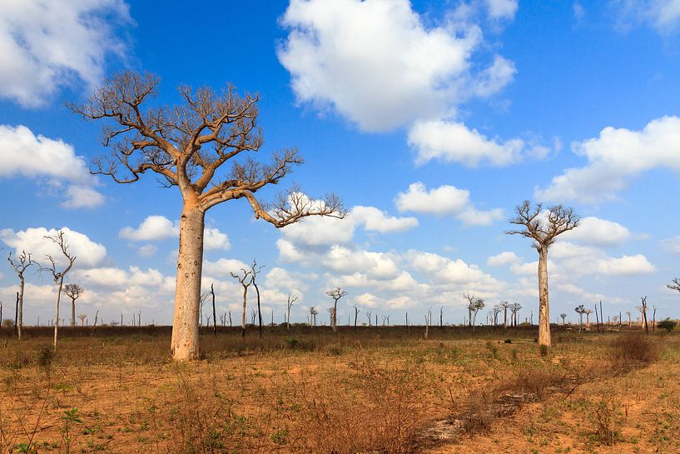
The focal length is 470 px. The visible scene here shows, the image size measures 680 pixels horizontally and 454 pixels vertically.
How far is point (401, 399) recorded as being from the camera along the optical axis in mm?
6922

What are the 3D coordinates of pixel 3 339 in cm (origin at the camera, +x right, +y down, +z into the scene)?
(-2263, 756, 3161)

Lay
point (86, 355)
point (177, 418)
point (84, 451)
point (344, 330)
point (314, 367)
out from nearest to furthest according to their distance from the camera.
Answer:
point (84, 451) < point (177, 418) < point (314, 367) < point (86, 355) < point (344, 330)

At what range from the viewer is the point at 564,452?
7230 millimetres

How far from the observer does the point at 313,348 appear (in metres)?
21.3

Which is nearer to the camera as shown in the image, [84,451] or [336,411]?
[84,451]

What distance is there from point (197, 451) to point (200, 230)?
38.2ft

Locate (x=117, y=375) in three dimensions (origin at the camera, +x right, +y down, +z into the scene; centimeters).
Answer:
(-605, 403, 1278)

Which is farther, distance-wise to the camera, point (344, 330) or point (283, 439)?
point (344, 330)

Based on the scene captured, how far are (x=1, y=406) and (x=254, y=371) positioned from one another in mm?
6441

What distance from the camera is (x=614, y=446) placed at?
756 centimetres

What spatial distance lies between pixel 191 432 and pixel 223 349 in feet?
46.6

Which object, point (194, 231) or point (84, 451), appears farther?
point (194, 231)

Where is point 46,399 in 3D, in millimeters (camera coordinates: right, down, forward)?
(-5565, 3264, 8898)

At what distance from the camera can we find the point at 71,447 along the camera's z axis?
6.42m

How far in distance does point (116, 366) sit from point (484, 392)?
10.9m

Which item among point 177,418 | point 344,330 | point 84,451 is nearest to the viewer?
point 84,451

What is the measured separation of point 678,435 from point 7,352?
21.9 m

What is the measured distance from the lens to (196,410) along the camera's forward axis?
7027 mm

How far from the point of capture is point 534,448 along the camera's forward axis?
7.41 metres

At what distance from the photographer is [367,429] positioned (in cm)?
671

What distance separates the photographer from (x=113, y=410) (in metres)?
8.62

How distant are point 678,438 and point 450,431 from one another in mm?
3781
